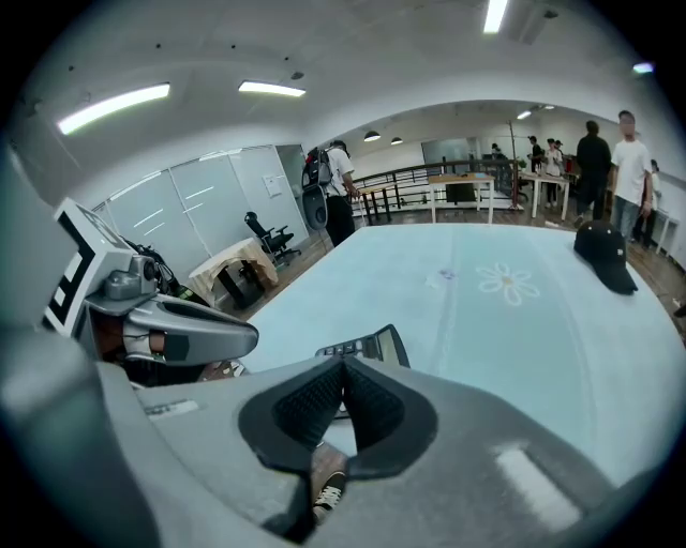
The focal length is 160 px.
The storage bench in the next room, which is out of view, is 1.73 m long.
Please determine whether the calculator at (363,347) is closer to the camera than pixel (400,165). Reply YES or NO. YES
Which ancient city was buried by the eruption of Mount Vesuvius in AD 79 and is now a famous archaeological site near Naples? The city was Pompeii.
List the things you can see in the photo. I can see a gripper, a calculator, a dark cap, a table with a pale blue cover, an office chair, ceiling lights, some smaller tables and several people.
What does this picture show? A fisheye view from a gripper shows a pale blue table in a bright indoor room, with several people standing in the background.
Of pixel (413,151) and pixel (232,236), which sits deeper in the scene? pixel (413,151)
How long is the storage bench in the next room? The storage bench is 1.73 m long.
